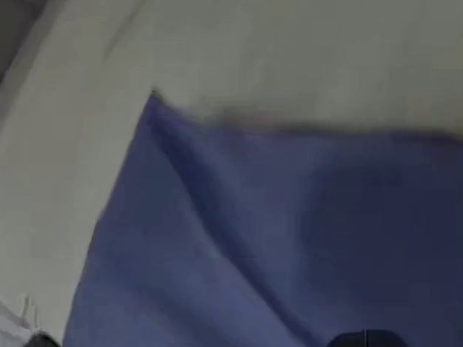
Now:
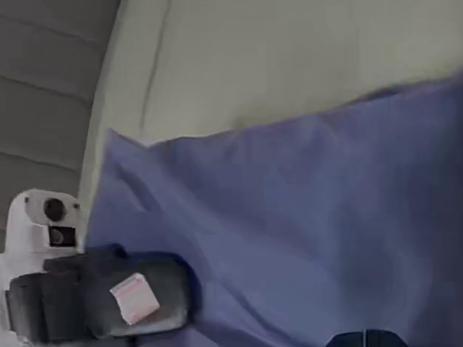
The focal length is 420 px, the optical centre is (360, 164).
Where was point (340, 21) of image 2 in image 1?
[384, 50]
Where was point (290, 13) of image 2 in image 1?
[329, 21]
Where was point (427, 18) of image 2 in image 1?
out of view
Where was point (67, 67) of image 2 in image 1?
out of view
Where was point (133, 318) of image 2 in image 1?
moved
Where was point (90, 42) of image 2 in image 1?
out of view
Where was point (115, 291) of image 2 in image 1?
moved
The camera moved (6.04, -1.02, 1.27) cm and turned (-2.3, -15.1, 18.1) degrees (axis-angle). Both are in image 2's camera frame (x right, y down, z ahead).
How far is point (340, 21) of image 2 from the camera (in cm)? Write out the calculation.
Match in image 1: (384, 50)
Lens distortion: too large to triangulate
Depth ≈ 20.6 cm
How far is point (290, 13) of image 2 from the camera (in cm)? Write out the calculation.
Match in image 1: (329, 21)
Lens distortion: too large to triangulate
Depth ≈ 24.3 cm
